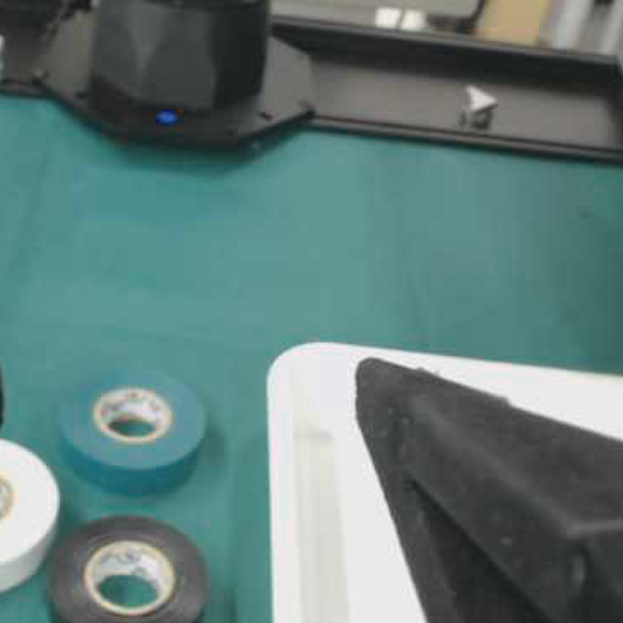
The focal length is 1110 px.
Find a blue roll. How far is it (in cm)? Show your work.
Location: (132, 427)
Edges: (60, 433), (204, 433)
Span in the image = 204 - 60 = 144 px
Physical span ≈ 6.5 cm
Distance from the camera = focal length · physical span / span in the image = 1110 · 6.5 / 144 = 50.1 cm
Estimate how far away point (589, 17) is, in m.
2.893
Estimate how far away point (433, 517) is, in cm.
13.0
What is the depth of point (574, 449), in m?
0.107
